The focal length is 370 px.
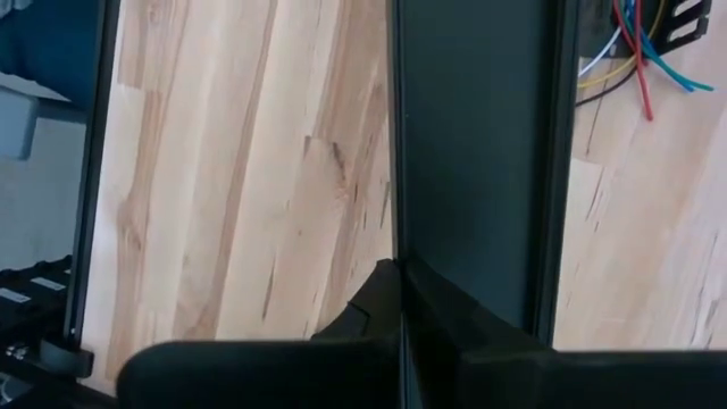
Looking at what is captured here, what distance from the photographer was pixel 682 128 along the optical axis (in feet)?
0.760

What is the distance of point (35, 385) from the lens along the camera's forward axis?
33.1 centimetres

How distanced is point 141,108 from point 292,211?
0.523 ft

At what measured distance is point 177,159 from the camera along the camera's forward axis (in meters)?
0.307

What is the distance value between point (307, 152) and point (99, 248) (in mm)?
220

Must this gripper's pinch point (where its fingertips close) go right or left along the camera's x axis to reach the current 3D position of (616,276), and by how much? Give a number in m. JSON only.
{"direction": "right", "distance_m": 0.160}

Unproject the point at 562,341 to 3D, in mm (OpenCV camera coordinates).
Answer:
(141, 96, 261)

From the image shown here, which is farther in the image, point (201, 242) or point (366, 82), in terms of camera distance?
point (201, 242)

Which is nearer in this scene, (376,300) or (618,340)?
(376,300)

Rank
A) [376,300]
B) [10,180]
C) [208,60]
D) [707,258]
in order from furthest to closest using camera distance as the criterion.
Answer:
1. [10,180]
2. [208,60]
3. [707,258]
4. [376,300]

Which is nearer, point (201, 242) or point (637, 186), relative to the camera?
point (637, 186)

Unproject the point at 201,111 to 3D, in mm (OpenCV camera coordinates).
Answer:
(-134, -77, 298)

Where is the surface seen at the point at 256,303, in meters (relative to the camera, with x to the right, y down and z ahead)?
(-0.092, 0.081, 0.307)

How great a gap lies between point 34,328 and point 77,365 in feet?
0.268

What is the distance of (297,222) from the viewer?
0.958 feet

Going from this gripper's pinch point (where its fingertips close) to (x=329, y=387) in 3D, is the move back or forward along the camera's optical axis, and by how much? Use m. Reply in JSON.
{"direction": "back", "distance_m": 0.075}

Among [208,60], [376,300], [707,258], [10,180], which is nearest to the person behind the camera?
[376,300]

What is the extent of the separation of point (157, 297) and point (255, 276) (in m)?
0.099

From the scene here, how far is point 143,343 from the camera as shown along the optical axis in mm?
333

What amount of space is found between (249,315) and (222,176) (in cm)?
11.8

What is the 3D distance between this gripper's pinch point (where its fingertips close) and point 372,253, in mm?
175

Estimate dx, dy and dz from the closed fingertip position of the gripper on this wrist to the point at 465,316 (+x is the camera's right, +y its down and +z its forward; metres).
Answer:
(0.008, 0.002, -0.041)

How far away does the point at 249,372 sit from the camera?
34mm

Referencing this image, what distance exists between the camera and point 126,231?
324 mm

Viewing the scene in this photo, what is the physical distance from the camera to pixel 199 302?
1.040 feet

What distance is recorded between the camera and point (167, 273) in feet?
1.051

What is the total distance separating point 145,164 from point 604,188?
357 mm
